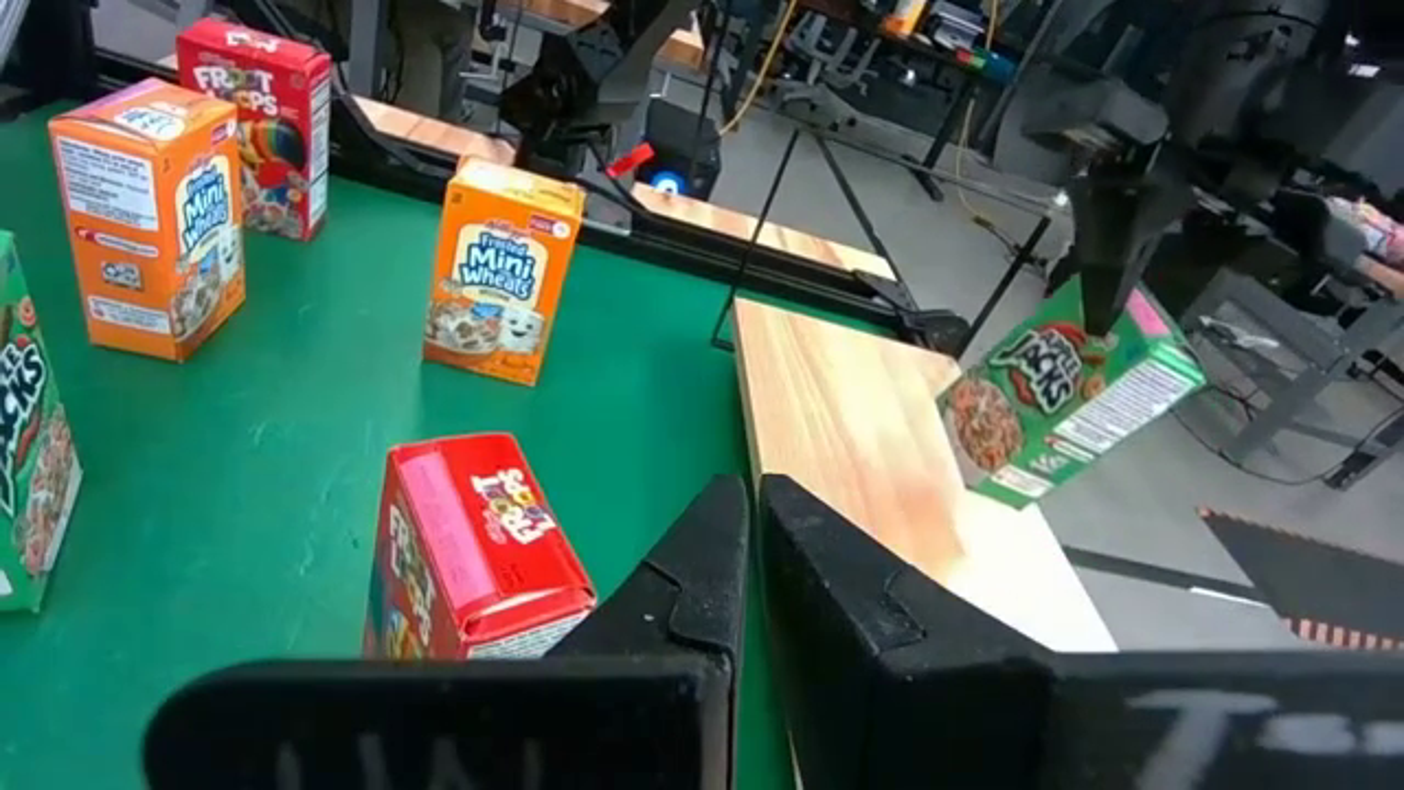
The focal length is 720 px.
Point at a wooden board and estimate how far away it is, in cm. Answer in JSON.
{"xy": [841, 385], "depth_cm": 50.2}
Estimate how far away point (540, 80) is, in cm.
55.6
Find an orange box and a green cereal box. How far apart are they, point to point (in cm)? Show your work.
Orange box: at (143, 143), depth ≈ 30.7 cm
Green cereal box: at (1065, 387), depth ≈ 36.7 cm
Gap across the image ≈ 44.1 cm
Depth gap = 36.7 - 30.7 = 6.0 cm
Distance = √(gap across the image² + depth gap²) = √(44.1² + 6.0²) = 44.5 cm
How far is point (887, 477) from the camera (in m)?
0.434
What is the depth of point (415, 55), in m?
1.727
